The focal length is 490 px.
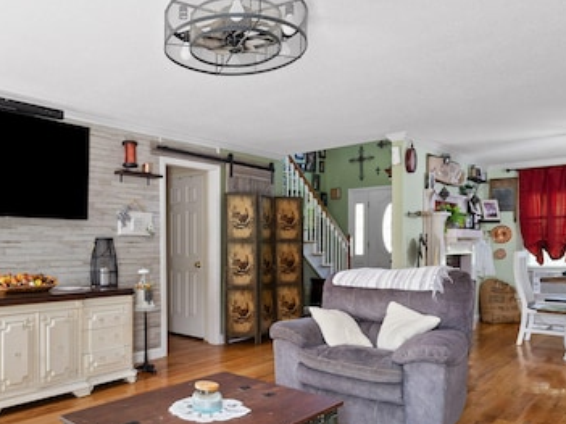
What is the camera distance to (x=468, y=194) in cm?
792

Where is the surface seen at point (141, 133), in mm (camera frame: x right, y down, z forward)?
(-1472, -809, 4962)

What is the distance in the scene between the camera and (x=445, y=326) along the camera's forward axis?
3.47m

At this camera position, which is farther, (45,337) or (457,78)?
(457,78)

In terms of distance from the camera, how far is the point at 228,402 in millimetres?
2231

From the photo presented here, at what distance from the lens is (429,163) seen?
6562mm

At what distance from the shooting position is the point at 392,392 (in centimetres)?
296

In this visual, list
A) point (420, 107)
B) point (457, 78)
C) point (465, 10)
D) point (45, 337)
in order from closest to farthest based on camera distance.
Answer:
1. point (465, 10)
2. point (45, 337)
3. point (457, 78)
4. point (420, 107)

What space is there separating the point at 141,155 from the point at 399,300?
290cm

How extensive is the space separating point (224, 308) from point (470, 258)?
3.80 meters

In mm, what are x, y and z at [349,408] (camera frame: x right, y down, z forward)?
(402, 1247, 3128)

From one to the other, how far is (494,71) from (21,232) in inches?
152

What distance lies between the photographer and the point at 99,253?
169 inches

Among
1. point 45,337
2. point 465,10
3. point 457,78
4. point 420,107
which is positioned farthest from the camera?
point 420,107

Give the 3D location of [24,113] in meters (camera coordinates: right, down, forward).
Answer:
(-2.15, -0.82, 3.88)

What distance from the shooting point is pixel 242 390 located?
2.43 meters

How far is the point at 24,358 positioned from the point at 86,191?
5.44 ft

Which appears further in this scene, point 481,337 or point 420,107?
point 481,337

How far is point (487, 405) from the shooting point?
391cm

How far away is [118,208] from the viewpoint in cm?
469

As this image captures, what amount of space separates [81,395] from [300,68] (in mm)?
3021

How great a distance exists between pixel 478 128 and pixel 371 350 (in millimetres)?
3463
